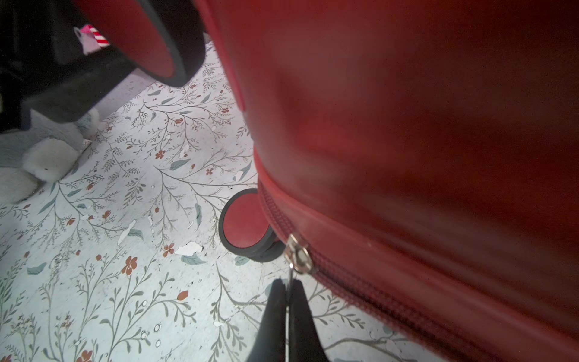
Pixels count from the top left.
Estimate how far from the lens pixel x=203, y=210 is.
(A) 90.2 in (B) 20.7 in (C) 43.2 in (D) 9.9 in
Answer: D
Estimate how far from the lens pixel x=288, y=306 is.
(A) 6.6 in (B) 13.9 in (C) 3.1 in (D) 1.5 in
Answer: C
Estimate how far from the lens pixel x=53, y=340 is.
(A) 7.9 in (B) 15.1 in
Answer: A
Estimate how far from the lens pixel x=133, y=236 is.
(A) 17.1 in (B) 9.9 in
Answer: B
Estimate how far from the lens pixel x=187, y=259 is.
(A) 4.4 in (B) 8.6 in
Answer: B
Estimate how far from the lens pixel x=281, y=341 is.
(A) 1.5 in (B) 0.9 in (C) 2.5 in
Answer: C
